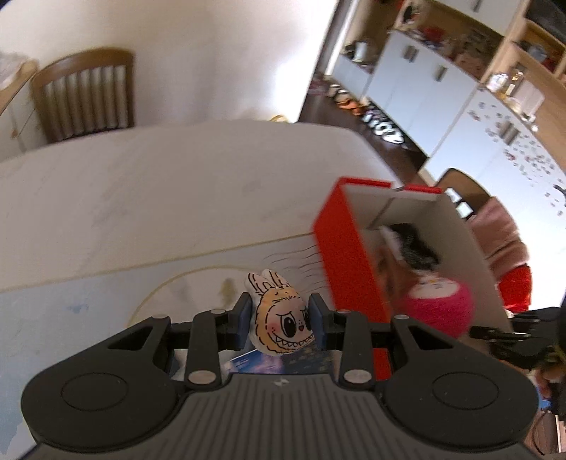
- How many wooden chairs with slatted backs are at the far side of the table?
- Just one
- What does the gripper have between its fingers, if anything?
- It is holding a small, soft-looking item with a smiling cartoon face on an orange patch.
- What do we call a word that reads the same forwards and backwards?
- A word that reads the same in both directions is called a palindrome.
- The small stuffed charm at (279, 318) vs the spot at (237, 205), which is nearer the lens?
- The small stuffed charm at (279, 318).
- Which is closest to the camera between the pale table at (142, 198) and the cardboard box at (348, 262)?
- The cardboard box.
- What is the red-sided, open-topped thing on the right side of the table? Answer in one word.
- Box
